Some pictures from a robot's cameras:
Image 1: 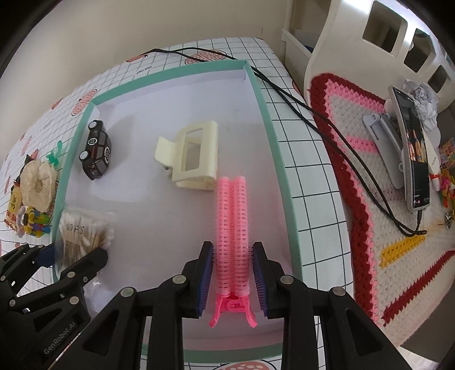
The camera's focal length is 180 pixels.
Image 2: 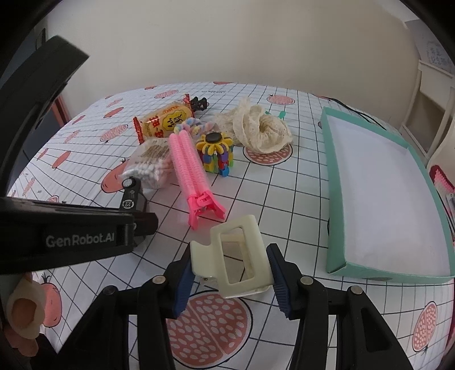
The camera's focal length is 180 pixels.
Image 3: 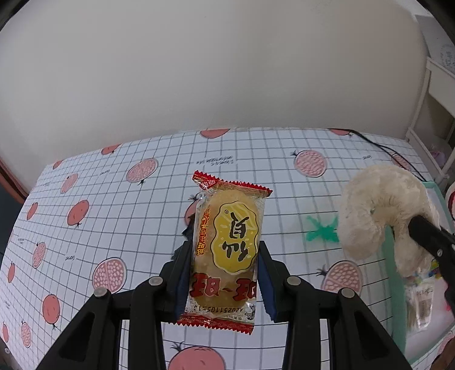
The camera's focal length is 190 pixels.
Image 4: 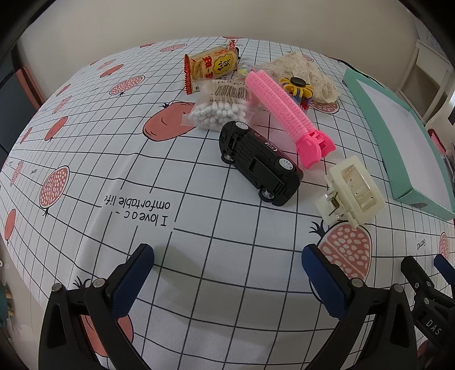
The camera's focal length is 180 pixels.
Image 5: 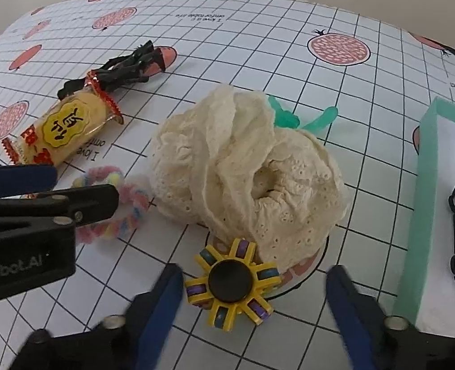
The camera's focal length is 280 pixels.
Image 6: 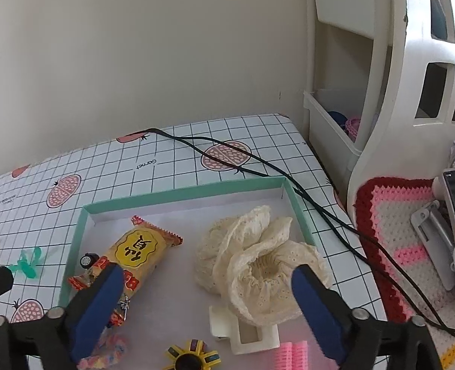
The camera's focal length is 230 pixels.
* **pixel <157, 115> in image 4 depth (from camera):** 17.7 centimetres
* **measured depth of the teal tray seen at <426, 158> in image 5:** 15.9 centimetres
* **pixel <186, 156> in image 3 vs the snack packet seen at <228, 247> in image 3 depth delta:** 26.9 centimetres
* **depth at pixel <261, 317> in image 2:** 10.4 centimetres
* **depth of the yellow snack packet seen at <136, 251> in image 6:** 17.8 centimetres
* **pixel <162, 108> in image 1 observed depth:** 18.5 centimetres
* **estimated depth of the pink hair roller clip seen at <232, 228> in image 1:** 11.9 centimetres
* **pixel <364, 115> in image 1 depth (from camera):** 16.7 centimetres
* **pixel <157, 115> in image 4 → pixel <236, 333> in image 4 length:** 21.8 centimetres
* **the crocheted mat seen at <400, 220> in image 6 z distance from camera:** 22.8 centimetres
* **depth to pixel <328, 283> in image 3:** 18.6 centimetres
